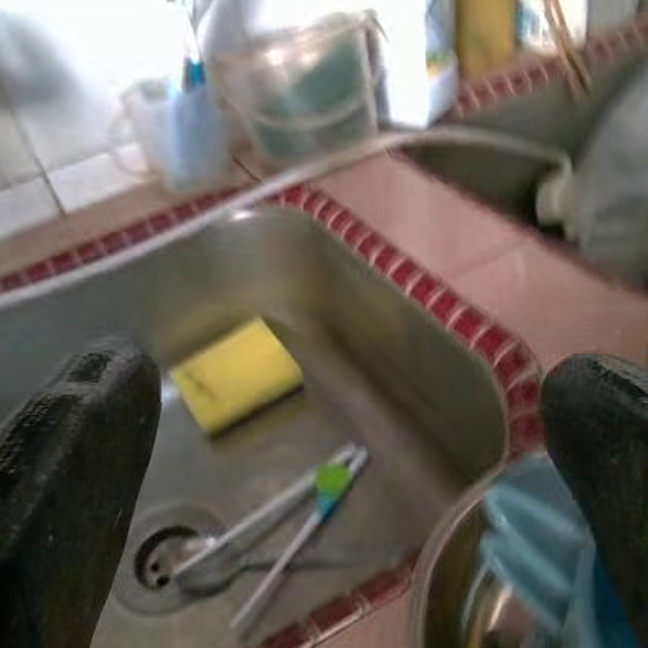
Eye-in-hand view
Query: What distance is the yellow sponge near column 240, row 374 from the camera at (centimetres)?
Result: About 49.8 cm
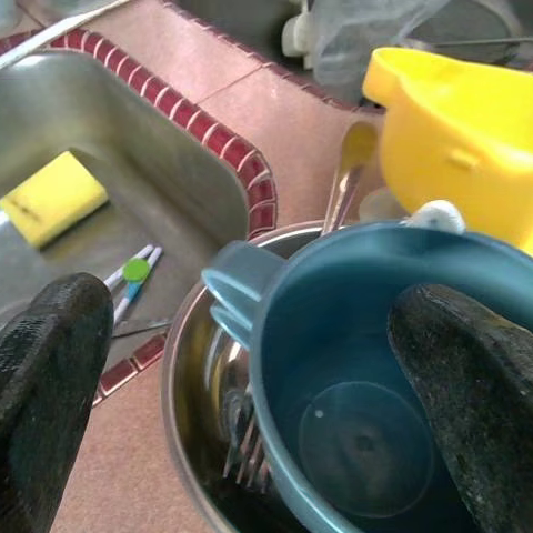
Query: What distance is the yellow sponge from the camera at (centimetres)?
Result: About 45.1 cm
